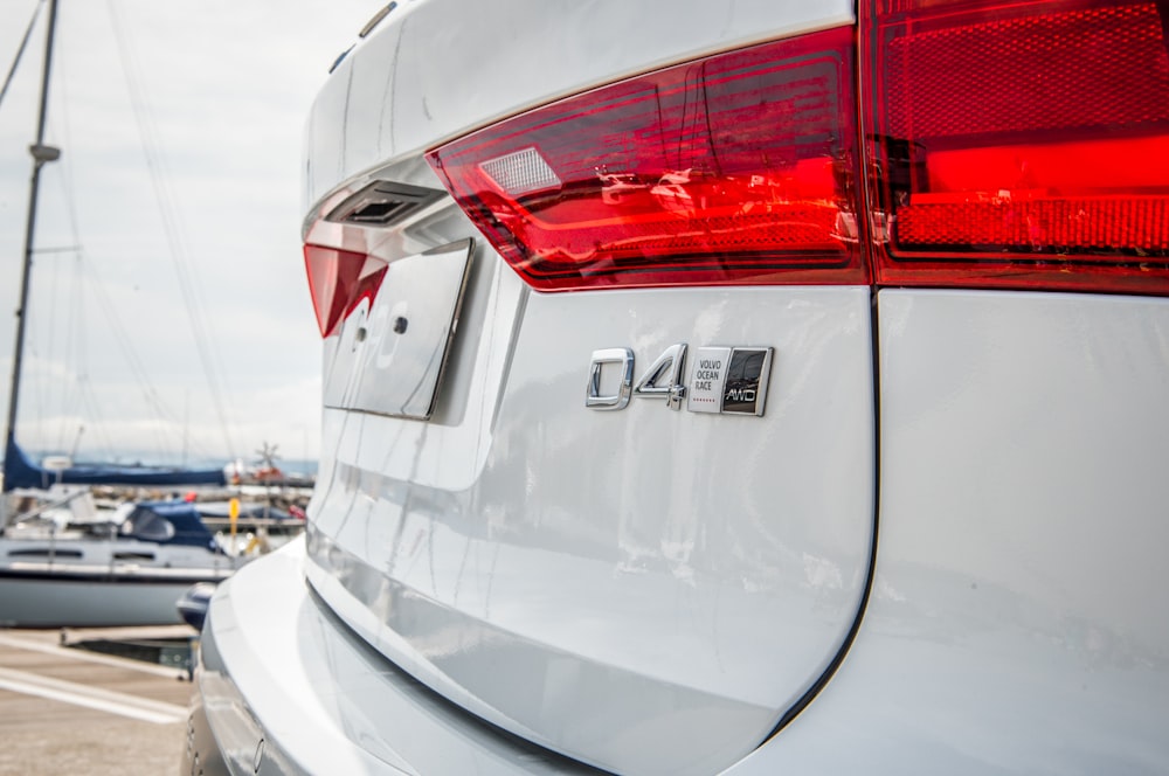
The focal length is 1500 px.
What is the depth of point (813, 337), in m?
0.914
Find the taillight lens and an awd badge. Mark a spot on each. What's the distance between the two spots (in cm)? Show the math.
Taillight lens: at (679, 175), depth ≈ 98.4 cm
Awd badge: at (666, 375), depth ≈ 98.5 cm
Gap across the image ≈ 13.1 cm
Depth gap = 98.5 - 98.4 = 0.1 cm
Straight-line distance = √(gap across the image² + depth gap²) = √(13.1² + 0.1²) = 13.1 cm
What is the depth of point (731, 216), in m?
0.968
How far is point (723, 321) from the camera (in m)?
0.959
